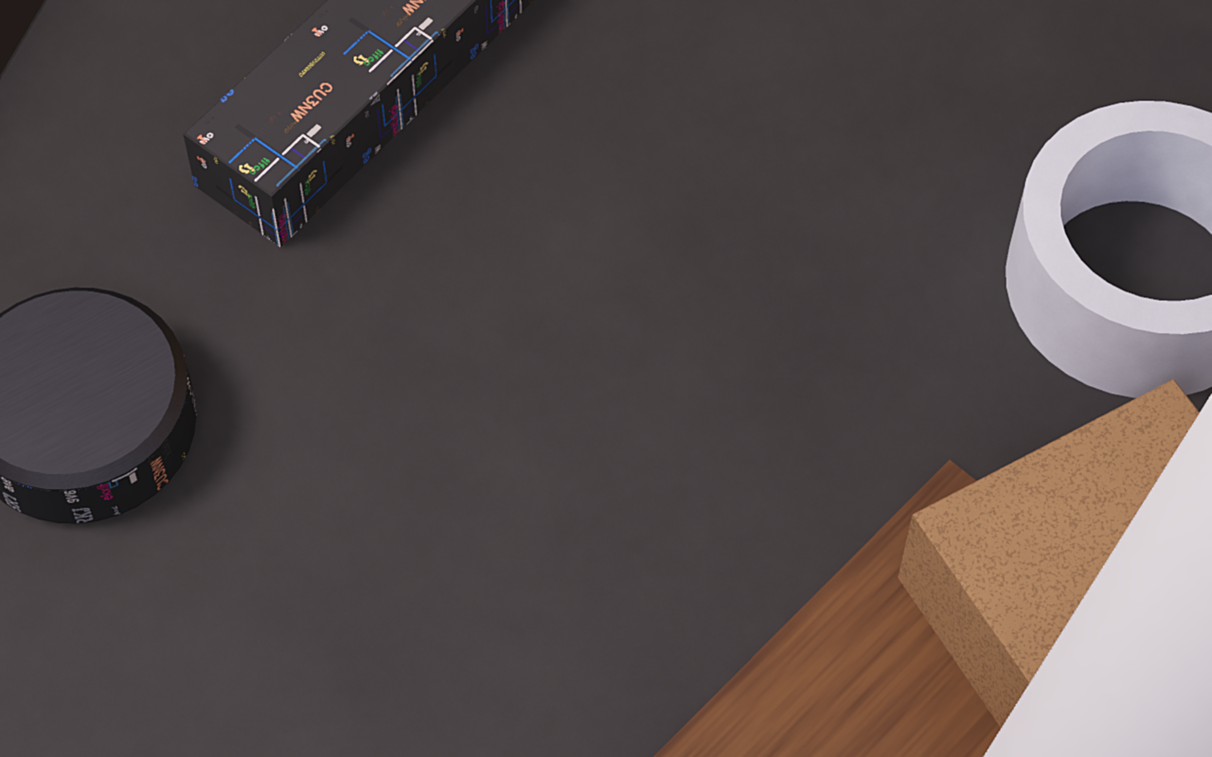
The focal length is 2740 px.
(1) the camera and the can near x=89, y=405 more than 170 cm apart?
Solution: no
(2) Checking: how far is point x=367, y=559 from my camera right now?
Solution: about 100.0 cm
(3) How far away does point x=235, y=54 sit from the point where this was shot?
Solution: about 111.3 cm
